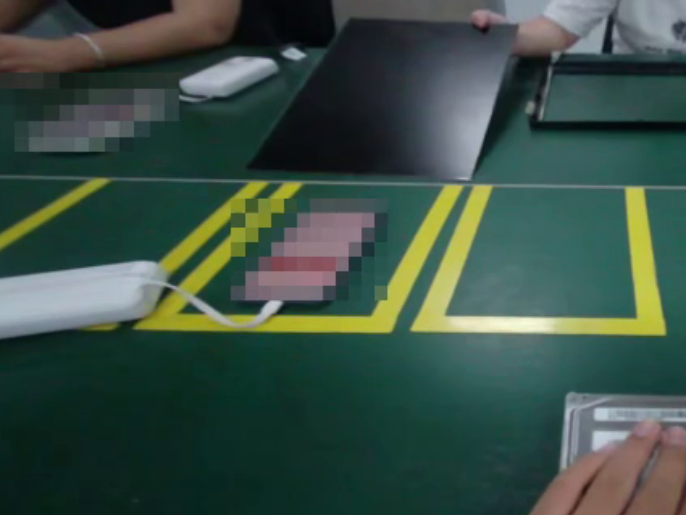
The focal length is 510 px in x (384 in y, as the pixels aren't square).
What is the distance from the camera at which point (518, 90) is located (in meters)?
0.865

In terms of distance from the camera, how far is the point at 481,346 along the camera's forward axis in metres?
0.382

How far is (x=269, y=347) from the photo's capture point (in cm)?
44.6

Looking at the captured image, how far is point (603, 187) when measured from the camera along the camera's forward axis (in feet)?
1.691

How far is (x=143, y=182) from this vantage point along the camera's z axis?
0.770 metres

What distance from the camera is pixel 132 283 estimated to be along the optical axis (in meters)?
0.515

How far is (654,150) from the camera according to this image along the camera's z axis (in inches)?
22.27

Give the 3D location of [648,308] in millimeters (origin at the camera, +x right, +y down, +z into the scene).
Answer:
(224, 53, 351)

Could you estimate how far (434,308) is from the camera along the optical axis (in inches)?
16.89

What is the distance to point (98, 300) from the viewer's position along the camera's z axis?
0.509 m
